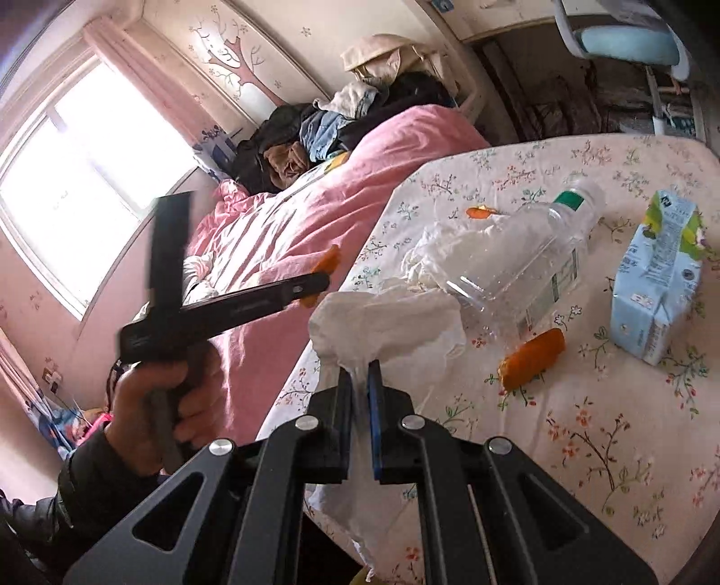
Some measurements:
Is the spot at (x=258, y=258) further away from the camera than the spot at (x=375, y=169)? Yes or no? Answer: yes
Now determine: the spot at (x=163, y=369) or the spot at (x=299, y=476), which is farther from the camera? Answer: the spot at (x=163, y=369)
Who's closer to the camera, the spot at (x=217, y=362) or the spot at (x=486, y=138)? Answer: the spot at (x=217, y=362)
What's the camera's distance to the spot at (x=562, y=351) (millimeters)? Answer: 146 millimeters
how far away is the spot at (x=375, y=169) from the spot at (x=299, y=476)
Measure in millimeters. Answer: 498 millimeters
